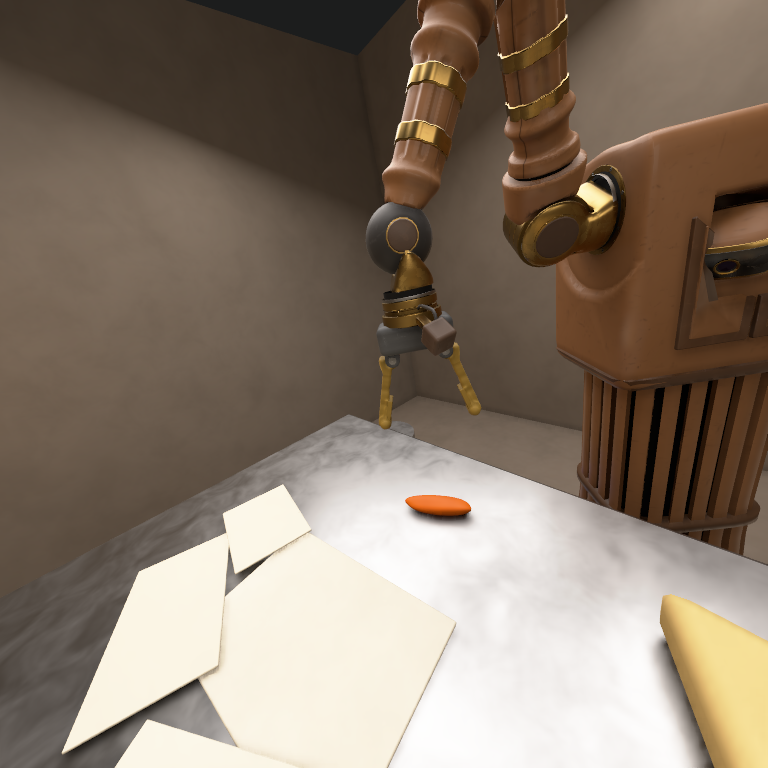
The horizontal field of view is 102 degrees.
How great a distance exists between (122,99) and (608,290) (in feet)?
6.65

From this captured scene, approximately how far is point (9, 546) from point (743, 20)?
129.31 inches

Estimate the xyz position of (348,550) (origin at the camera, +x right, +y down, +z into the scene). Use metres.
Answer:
(-0.049, 0.228, 0.420)

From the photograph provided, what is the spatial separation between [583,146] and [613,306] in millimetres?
1395

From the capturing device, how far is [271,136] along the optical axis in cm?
173.6

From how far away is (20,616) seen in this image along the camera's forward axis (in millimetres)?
426

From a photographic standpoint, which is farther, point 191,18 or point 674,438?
point 191,18

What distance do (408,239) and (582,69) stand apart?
171.6cm

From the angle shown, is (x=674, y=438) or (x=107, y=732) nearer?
(x=107, y=732)

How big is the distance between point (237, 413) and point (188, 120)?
1.49 meters

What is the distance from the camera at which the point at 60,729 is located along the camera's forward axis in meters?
0.29

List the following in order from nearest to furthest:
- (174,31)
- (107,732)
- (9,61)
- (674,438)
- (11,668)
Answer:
(107,732), (11,668), (674,438), (9,61), (174,31)

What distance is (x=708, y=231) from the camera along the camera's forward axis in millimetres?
396

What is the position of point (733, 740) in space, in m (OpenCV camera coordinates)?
(0.204, 0.208, 0.179)

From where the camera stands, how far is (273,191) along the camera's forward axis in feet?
5.84

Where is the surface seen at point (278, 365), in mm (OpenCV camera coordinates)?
(-665, -117, 1934)

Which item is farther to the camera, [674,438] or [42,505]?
[42,505]

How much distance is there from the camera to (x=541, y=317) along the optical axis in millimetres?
1759

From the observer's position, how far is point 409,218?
29.8 cm

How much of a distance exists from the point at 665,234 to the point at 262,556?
0.70 meters

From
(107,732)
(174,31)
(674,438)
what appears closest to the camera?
(107,732)

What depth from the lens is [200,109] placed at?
1511 millimetres

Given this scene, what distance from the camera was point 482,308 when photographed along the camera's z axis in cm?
201.3
